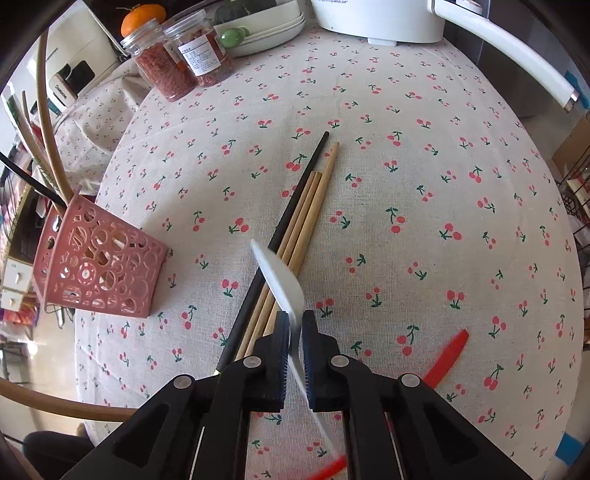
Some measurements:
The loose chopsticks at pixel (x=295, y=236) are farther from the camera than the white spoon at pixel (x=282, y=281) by 2.3 cm.
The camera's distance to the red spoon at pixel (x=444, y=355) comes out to 10.8 cm.
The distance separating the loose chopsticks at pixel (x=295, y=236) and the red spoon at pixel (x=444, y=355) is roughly 12.2 cm.
